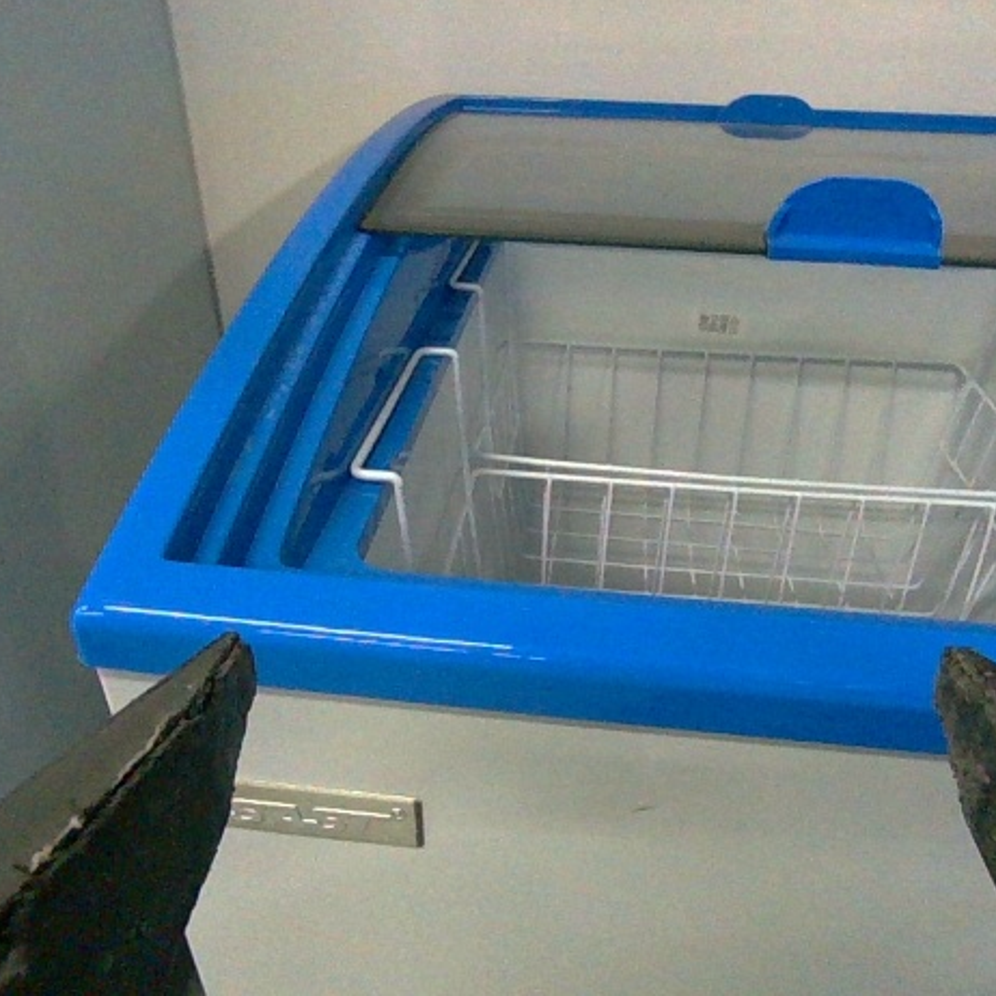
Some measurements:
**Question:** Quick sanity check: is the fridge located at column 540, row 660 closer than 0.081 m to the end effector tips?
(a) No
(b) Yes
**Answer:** (a)

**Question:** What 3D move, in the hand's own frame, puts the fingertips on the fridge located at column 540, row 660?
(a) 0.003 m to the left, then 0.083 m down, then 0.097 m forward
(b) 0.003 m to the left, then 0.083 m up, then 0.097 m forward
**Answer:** (a)

